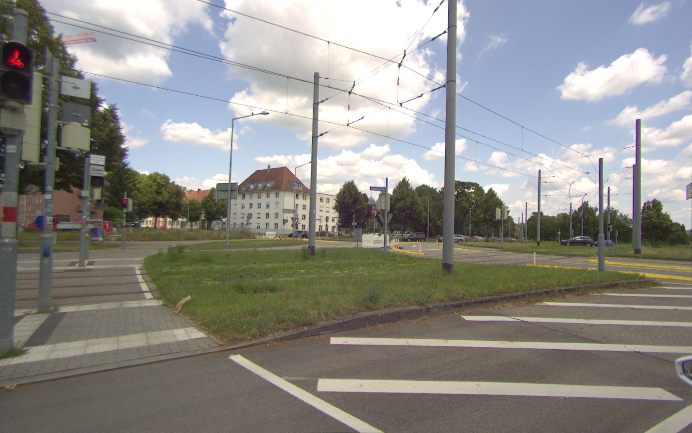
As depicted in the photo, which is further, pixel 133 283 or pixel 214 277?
pixel 214 277

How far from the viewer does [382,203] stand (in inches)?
770

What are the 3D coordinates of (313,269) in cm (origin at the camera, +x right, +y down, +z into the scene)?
(-115, 155, 1145)

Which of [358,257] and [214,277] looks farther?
[358,257]

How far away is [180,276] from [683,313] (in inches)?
435

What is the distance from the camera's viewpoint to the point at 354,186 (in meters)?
74.3

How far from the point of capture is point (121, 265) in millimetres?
11596

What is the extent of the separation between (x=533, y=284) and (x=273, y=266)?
7764mm

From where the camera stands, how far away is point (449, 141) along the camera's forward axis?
10.5m

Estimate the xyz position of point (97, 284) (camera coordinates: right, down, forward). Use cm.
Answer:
(-569, 142, 805)

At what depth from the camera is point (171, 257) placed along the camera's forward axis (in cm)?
1330

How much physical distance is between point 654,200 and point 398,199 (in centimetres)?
4880

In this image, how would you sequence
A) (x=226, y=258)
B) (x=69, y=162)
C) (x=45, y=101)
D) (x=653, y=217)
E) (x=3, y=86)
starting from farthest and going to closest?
(x=653, y=217) > (x=69, y=162) > (x=226, y=258) > (x=45, y=101) > (x=3, y=86)

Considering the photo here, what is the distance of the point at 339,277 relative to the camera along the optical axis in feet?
31.0

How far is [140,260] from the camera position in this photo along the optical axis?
13.3 m

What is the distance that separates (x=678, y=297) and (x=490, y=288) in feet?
14.7

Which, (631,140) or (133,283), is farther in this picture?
(631,140)

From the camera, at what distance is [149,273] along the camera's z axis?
31.4ft

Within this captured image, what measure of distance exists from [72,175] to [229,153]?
36.4 ft

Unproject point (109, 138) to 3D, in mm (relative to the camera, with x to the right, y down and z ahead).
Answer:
(-15205, -4929, 22600)

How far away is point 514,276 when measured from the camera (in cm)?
854

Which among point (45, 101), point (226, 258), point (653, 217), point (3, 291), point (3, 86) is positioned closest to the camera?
point (3, 86)

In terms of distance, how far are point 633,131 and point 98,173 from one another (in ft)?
98.4
